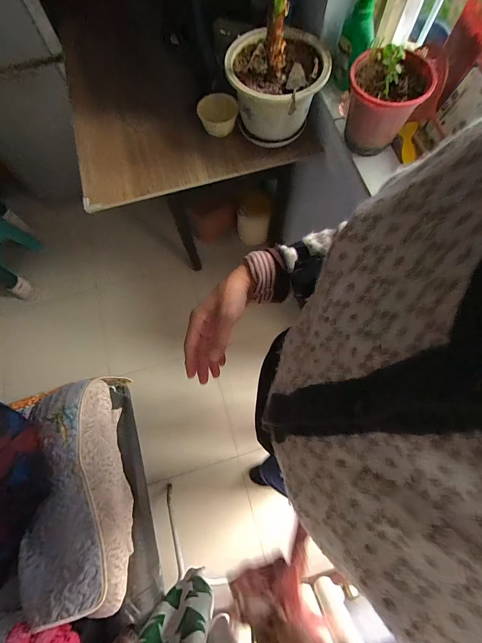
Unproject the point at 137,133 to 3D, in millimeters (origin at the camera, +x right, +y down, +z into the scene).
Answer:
(-309, -564, 879)

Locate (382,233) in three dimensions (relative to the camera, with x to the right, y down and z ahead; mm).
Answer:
(114, -72, 238)

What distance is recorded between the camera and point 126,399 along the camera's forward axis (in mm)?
1059

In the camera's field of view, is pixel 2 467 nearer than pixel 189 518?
Yes

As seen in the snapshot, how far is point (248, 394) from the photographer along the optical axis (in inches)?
56.04

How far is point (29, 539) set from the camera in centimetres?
78.9

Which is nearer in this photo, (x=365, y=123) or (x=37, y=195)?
(x=365, y=123)

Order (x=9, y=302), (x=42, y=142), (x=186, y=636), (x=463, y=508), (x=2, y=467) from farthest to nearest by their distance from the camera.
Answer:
(x=9, y=302) > (x=42, y=142) > (x=2, y=467) > (x=186, y=636) > (x=463, y=508)

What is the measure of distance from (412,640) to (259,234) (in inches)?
60.55

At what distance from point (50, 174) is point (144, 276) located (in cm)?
67.6

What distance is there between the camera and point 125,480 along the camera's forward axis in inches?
34.71

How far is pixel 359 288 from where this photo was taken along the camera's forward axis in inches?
9.74

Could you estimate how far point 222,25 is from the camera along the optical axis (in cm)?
86.7

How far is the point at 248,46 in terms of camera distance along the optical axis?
30.08 inches

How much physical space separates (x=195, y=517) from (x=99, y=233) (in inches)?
57.32

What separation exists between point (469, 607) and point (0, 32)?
5.672 ft

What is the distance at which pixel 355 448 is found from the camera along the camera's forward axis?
0.751ft

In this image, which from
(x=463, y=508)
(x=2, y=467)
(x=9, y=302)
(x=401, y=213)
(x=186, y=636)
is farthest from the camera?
(x=9, y=302)

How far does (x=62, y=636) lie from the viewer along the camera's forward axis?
738 millimetres

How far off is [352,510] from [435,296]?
166mm

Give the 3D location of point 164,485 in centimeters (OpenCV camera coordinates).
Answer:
(-33.1, 71.3, 128.0)

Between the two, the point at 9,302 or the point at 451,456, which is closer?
the point at 451,456

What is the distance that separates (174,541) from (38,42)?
192.4 centimetres
